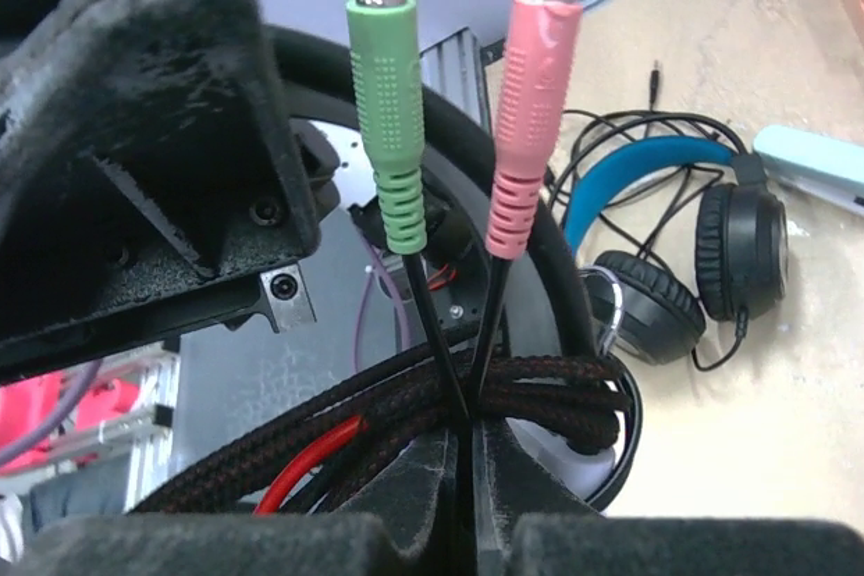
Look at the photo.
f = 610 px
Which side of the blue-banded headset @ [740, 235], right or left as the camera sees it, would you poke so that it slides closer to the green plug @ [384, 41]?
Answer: right
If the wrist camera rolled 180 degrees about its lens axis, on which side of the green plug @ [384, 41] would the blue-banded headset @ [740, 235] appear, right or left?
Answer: left
